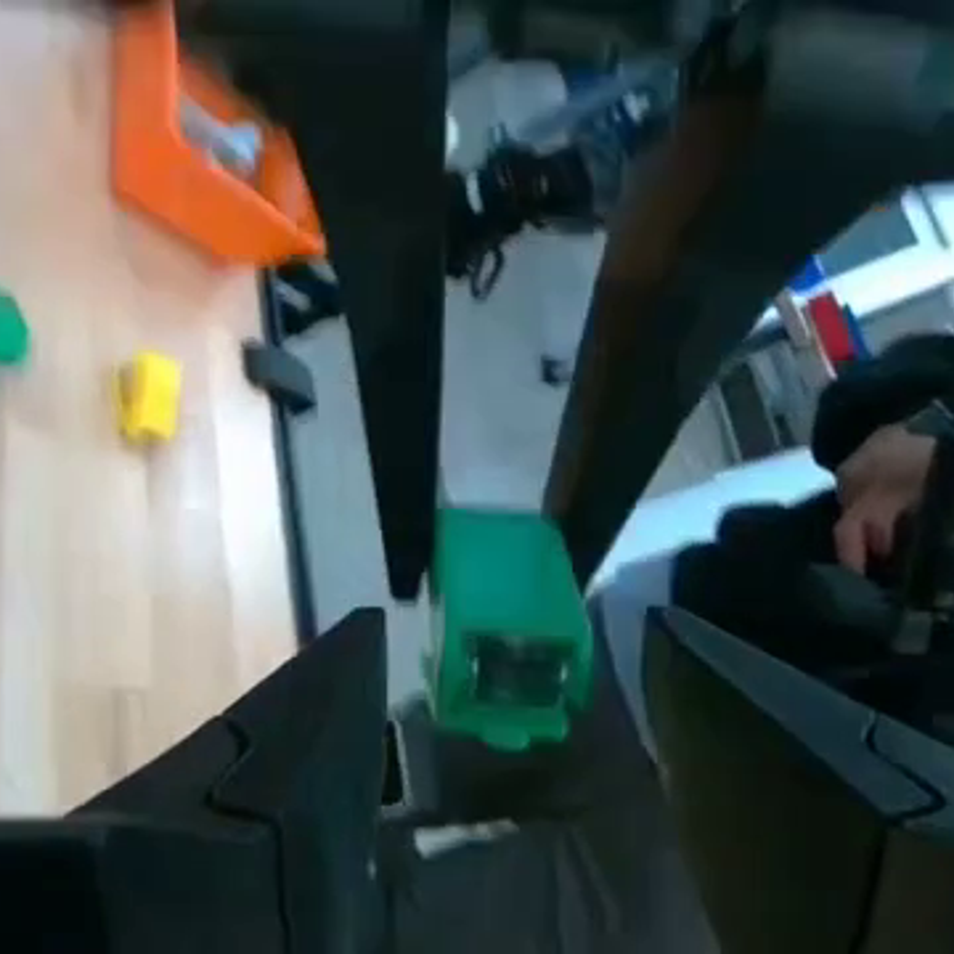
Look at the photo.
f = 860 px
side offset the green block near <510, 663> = Left: 0.001 metres
